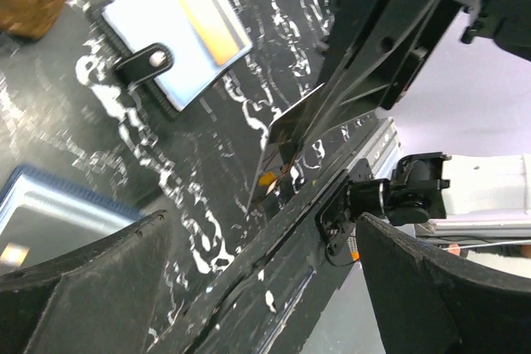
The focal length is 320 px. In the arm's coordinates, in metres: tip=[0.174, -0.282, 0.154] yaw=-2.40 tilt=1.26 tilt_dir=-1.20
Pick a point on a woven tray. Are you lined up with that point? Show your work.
Woven tray: at (24, 18)
Going straight down, the gripper lands at: (121, 229)
Error right in the image ≈ -0.084 m
Error up in the image ≈ 0.119 m
Image right, in the arm's axes = (cos(yaw), sin(yaw)) = (cos(-2.40), sin(-2.40)) = (-0.737, -0.675)
Image up, in the arm's axes = (-sin(yaw), cos(yaw)) = (0.675, -0.737)
Move = error right × image right + error up × image up = -0.084 × (-0.737, -0.675) + 0.119 × (0.675, -0.737) = (0.142, -0.031) m
New position = tip + move = (0.174, -0.282) + (0.142, -0.031) = (0.316, -0.313) m
Length of the move = √(0.142² + (-0.031)²) = 0.145 m
Lined up (within 0.02 m)? 0.145 ≥ 0.02, so no
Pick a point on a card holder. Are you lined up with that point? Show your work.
Card holder: at (178, 40)
Going straight down, the gripper lands at: (121, 229)
Error right in the image ≈ 0.029 m
Error up in the image ≈ 0.172 m
Image right, in the arm's axes = (cos(yaw), sin(yaw)) = (cos(-2.40), sin(-2.40)) = (-0.737, -0.675)
Image up, in the arm's axes = (-sin(yaw), cos(yaw)) = (0.675, -0.737)
Move = error right × image right + error up × image up = 0.029 × (-0.737, -0.675) + 0.172 × (0.675, -0.737) = (0.095, -0.146) m
New position = tip + move = (0.174, -0.282) + (0.095, -0.146) = (0.269, -0.428) m
Length of the move = √(0.095² + (-0.146)²) = 0.174 m
Lined up (within 0.02 m)? 0.174 ≥ 0.02, so no
